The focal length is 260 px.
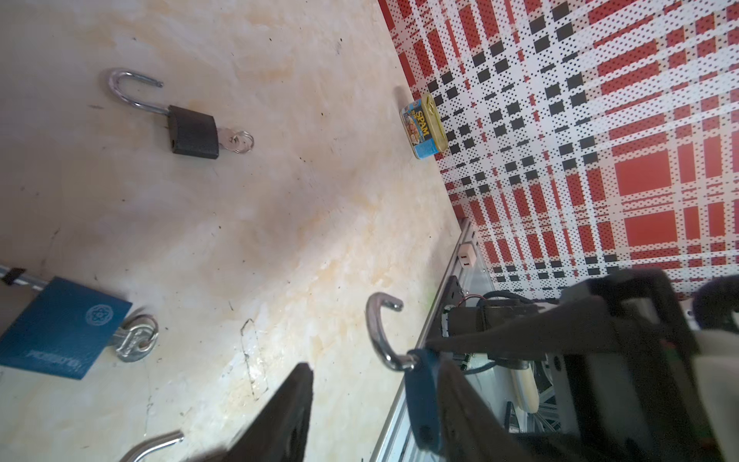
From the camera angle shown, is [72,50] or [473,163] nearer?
[72,50]

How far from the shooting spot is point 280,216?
9.68 inches

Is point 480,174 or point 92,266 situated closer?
point 92,266

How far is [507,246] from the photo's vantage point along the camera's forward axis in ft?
2.211

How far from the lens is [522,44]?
0.477 meters

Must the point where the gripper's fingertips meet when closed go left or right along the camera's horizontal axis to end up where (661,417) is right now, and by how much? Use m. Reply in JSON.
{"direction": "right", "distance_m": 0.103}

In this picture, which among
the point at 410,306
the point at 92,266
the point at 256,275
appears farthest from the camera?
the point at 410,306

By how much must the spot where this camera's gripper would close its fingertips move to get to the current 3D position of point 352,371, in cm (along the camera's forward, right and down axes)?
(18.7, -2.4, 9.4)

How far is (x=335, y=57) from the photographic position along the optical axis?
35.5 centimetres

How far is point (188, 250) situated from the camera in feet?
0.602

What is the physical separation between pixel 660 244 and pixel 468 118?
455mm

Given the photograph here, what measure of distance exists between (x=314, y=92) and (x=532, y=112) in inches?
17.41

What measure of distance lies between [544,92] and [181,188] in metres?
0.595

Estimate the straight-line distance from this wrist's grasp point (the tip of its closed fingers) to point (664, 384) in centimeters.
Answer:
10.8

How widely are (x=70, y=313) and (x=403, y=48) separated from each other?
63.8 cm

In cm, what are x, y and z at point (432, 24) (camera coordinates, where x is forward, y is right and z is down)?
(52.5, 11.6, -38.6)

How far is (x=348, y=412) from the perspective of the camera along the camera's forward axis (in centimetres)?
26.7

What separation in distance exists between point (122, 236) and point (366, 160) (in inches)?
10.77

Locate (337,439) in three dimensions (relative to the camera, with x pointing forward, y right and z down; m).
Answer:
(0.252, -0.036, 0.192)

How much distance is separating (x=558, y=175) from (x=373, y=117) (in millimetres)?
417

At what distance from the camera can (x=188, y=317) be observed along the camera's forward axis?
0.177 meters

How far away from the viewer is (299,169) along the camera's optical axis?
27.3cm

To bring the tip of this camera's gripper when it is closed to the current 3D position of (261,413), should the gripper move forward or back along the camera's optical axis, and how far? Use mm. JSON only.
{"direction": "back", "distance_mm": 25}

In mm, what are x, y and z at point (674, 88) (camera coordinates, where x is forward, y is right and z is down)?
(419, 483, -211)

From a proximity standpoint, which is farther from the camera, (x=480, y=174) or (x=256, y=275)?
(x=480, y=174)

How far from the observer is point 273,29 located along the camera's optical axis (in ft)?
0.913

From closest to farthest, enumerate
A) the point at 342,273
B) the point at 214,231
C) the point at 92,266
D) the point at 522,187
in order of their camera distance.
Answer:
the point at 92,266, the point at 214,231, the point at 342,273, the point at 522,187
